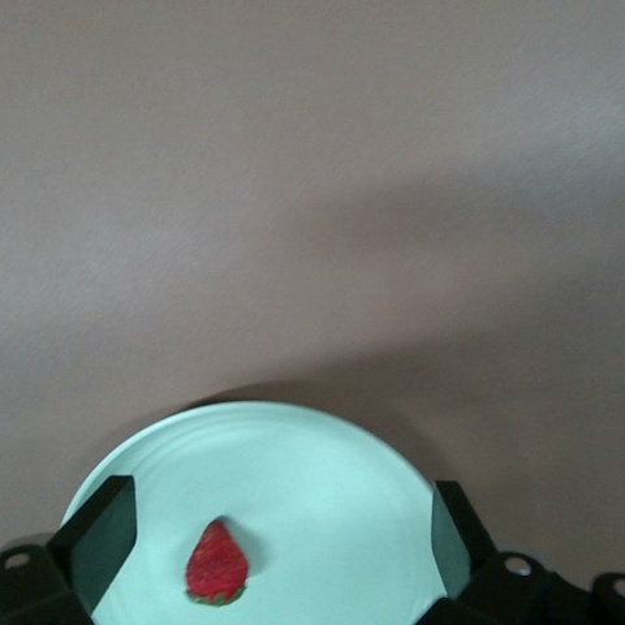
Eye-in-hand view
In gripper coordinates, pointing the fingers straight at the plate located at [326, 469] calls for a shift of 15 millimetres to the right and 21 millimetres down.
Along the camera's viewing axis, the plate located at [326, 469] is 252 millimetres out.
